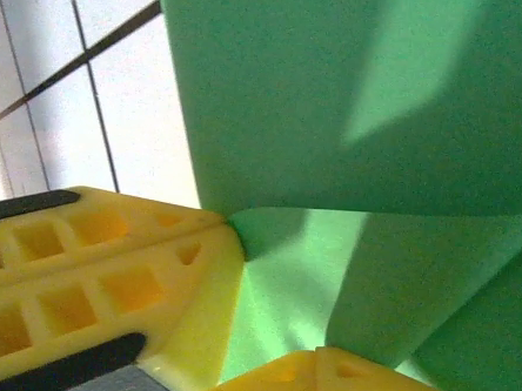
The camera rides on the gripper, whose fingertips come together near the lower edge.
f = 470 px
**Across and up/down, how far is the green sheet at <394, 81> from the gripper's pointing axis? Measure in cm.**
1.2 cm right, 5.7 cm up

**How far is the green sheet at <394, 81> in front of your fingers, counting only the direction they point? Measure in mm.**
7 mm

